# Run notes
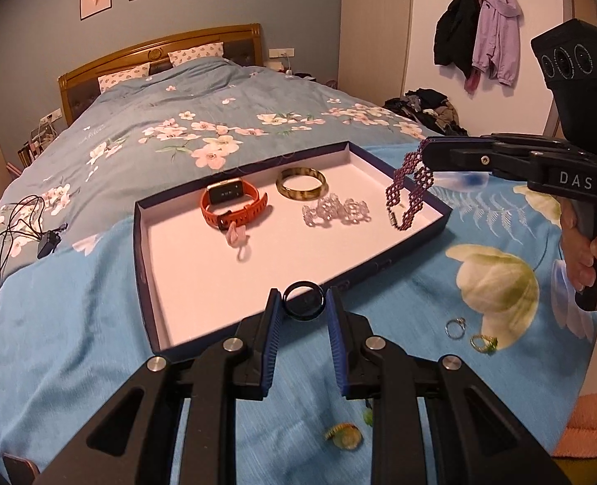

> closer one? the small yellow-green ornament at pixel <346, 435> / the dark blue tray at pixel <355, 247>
small yellow-green ornament
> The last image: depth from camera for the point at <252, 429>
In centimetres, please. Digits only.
12.7
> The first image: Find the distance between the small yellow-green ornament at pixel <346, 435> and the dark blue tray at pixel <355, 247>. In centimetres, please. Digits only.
16.6
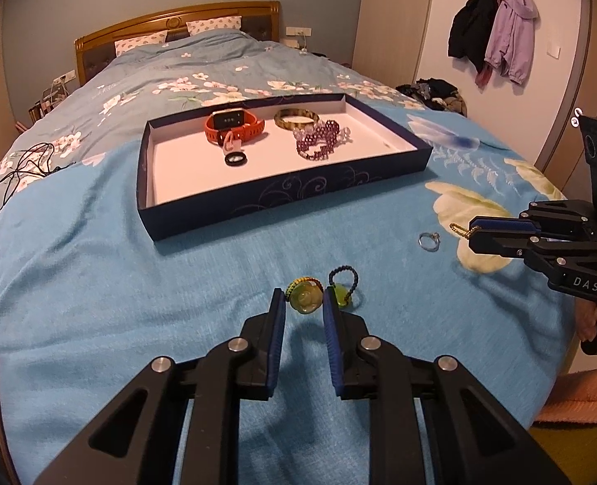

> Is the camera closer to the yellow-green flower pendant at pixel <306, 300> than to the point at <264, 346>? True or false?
False
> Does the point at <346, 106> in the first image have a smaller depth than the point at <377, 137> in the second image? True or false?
False
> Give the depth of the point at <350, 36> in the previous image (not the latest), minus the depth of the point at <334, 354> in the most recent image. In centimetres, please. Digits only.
174.5
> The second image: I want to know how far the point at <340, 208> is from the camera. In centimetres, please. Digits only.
21.1
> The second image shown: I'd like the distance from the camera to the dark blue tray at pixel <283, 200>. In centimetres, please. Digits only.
20.5
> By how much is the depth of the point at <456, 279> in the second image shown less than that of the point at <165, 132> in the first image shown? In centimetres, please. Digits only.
39.8
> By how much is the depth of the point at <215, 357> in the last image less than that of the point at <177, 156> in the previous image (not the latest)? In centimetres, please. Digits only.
39.2
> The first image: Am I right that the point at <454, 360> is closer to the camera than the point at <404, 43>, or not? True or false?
True
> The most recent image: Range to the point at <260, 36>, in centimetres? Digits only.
159.8
